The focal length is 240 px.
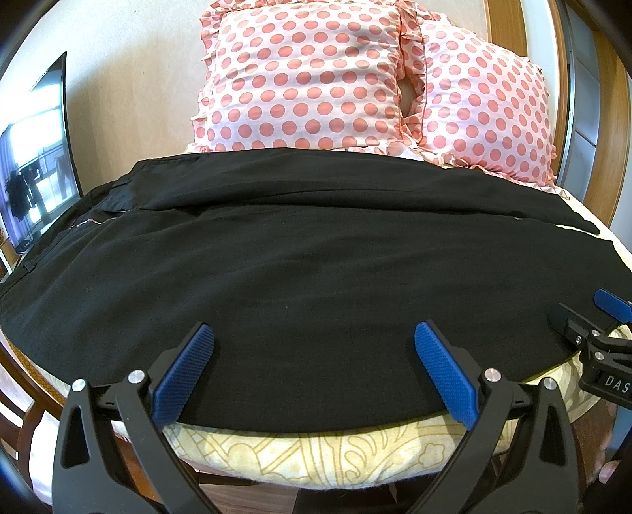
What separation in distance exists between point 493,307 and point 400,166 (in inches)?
9.96

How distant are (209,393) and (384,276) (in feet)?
0.368

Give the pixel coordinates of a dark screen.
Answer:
(36, 166)

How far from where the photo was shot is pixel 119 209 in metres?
0.224

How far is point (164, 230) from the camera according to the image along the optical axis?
170 mm

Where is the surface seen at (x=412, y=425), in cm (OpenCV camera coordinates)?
(3.8, 6.5, 7.4)

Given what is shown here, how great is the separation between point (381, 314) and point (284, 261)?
0.066m

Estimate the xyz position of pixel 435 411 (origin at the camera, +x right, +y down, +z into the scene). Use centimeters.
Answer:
(4.8, 6.1, 7.5)

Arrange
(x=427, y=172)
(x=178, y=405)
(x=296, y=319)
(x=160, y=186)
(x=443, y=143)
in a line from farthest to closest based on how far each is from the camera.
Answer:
(x=443, y=143)
(x=427, y=172)
(x=160, y=186)
(x=296, y=319)
(x=178, y=405)

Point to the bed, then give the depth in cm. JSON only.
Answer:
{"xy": [316, 451], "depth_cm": 6.9}

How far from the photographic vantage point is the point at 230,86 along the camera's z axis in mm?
371

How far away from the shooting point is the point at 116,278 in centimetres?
12.7

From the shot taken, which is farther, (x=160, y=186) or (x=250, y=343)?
(x=160, y=186)

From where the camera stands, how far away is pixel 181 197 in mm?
209

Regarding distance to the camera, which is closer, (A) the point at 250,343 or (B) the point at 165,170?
(A) the point at 250,343

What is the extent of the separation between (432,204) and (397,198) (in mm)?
39

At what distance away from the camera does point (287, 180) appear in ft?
0.733

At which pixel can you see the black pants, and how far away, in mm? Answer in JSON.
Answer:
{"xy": [300, 269], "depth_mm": 146}

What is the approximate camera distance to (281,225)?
0.625ft

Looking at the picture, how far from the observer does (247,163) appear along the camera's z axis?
293mm
